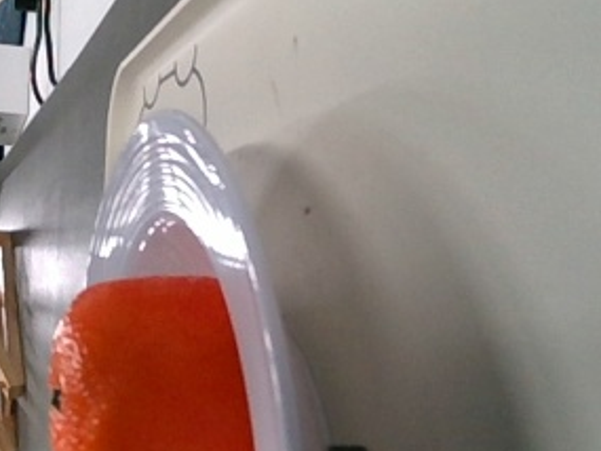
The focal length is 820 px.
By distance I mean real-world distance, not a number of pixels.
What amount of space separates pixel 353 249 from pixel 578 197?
0.225ft

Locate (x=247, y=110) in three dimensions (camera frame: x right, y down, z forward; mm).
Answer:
(-17, -36, 257)

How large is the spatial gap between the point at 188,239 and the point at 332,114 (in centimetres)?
6.3

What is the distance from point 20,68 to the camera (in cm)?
102.6

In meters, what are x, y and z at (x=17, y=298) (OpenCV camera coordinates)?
(-0.326, 0.085, 0.912)

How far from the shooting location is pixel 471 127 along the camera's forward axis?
155 millimetres

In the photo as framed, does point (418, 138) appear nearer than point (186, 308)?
Yes

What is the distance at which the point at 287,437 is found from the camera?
0.136 m

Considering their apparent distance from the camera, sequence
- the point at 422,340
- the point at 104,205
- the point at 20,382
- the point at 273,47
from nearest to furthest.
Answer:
1. the point at 422,340
2. the point at 273,47
3. the point at 104,205
4. the point at 20,382

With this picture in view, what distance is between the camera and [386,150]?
18.1 centimetres

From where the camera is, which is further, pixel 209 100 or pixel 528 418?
pixel 209 100

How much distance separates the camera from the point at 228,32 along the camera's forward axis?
275 mm

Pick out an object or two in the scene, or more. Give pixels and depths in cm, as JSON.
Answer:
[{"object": "plate", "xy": [157, 182], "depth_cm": 23.2}, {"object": "orange", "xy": [152, 405], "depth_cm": 18.6}]

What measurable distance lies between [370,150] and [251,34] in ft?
0.280

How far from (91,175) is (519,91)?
0.425 metres

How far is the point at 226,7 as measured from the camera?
0.910 feet

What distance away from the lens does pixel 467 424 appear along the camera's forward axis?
6.04 inches

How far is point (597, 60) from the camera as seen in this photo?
129 mm
